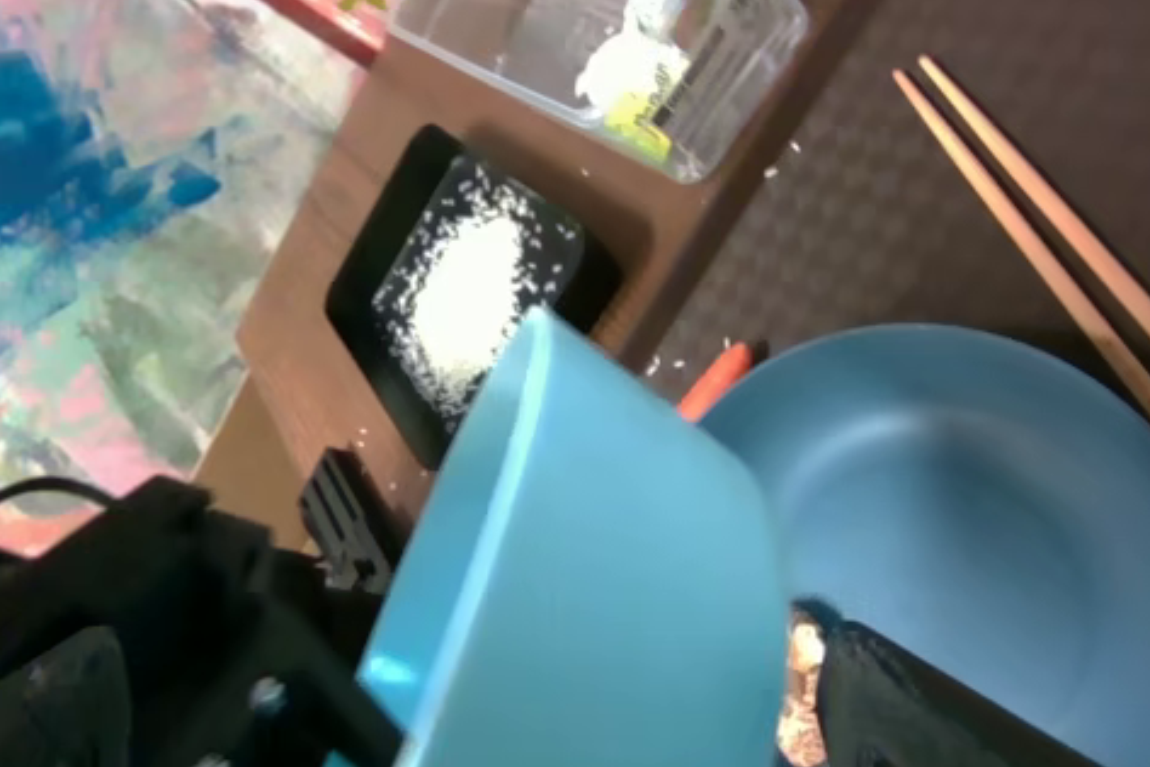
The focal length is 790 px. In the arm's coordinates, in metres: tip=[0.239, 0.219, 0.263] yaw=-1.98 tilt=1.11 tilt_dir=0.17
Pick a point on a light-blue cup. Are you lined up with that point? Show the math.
Light-blue cup: at (571, 671)
Spot straight below the gripper: (478, 692)
Error right in the image ≈ 0.009 m
Error up in the image ≈ 0.003 m
Image right, in the arm's axes = (cos(yaw), sin(yaw)) = (cos(-1.98), sin(-1.98)) = (-0.398, -0.917)
Image up, in the arm's axes = (-sin(yaw), cos(yaw)) = (0.917, -0.398)
Move = error right × image right + error up × image up = 0.009 × (-0.398, -0.917) + 0.003 × (0.917, -0.398) = (-0.001, -0.009) m
New position = tip + move = (0.239, 0.219) + (-0.001, -0.009) = (0.238, 0.210) m
Length of the move = √((-0.001)² + (-0.009)²) = 0.009 m
Lined up (within 0.02 m)? 0.009 < 0.02, so yes
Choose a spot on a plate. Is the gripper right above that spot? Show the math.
Plate: at (991, 508)
Spot straight below the gripper: (478, 692)
Error right in the image ≈ -0.010 m, ignoring height (the point only appears right of the landing spot because of the viewpoint)
Error up in the image ≈ 0.079 m
Image right, in the arm's axes = (cos(yaw), sin(yaw)) = (cos(-1.98), sin(-1.98)) = (-0.398, -0.917)
Image up, in the arm's axes = (-sin(yaw), cos(yaw)) = (0.917, -0.398)
Move = error right × image right + error up × image up = -0.010 × (-0.398, -0.917) + 0.079 × (0.917, -0.398) = (0.076, -0.022) m
New position = tip + move = (0.239, 0.219) + (0.076, -0.022) = (0.315, 0.197) m
Length of the move = √(0.076² + (-0.022)²) = 0.079 m
Lined up (within 0.02 m)? 0.079 ≥ 0.02, so no
